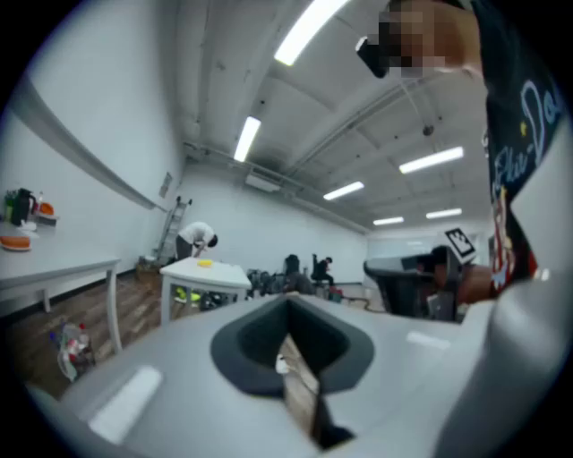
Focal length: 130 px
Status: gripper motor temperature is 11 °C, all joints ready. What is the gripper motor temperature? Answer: 11 °C
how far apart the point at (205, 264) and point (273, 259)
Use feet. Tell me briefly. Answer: Around 11.0 ft, point to point.
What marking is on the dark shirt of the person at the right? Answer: The dark shirt has light blue script-style lettering on it.
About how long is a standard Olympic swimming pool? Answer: A standard Olympic swimming pool is 50 metres long.
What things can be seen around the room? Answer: There are white tables, a ladder, several people, ceiling lights, and a clear bag of items on the floor.
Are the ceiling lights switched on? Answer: Yes, they're on.
